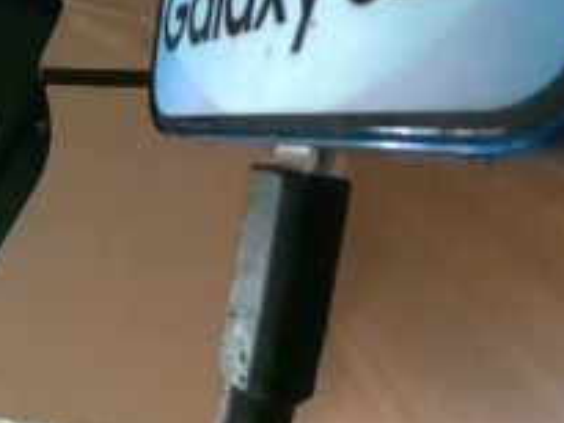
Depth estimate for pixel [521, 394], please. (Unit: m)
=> Pixel [521, 394] sits about 0.544 m away.
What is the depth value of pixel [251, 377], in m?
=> Around 0.090 m.
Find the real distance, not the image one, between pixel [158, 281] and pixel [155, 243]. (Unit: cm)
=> I get 3.7 cm.
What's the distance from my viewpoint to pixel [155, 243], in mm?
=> About 786 mm.
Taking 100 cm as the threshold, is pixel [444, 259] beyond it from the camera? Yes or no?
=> no
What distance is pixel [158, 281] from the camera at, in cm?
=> The camera is 79.7 cm from pixel [158, 281].
